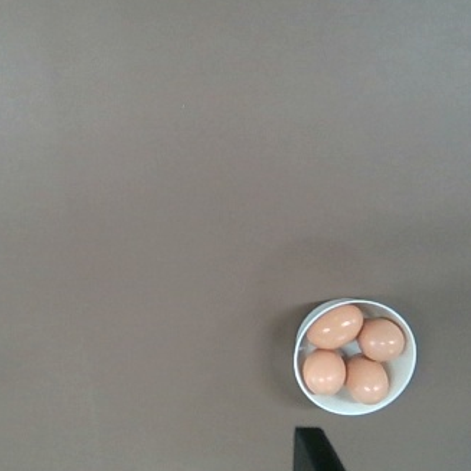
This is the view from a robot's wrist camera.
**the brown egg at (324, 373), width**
39 mm.

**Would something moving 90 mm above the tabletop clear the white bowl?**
Yes.

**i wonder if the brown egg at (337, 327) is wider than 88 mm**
No.

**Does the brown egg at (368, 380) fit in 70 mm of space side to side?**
Yes.

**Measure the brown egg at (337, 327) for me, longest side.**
55 mm.

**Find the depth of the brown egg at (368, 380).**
512 mm.

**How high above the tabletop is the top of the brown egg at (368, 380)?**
79 mm.

